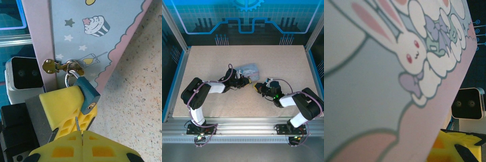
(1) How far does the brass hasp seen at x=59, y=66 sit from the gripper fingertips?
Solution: ~6.7 cm
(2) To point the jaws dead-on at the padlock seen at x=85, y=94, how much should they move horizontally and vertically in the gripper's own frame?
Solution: right: 0.3 cm / up: 1.6 cm
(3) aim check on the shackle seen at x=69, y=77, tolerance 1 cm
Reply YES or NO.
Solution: NO
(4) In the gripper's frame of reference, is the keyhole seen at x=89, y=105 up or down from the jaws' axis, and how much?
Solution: up: 0.7 cm
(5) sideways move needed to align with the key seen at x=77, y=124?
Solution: left: 0.4 cm
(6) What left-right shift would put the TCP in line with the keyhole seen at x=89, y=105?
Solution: right: 0.6 cm
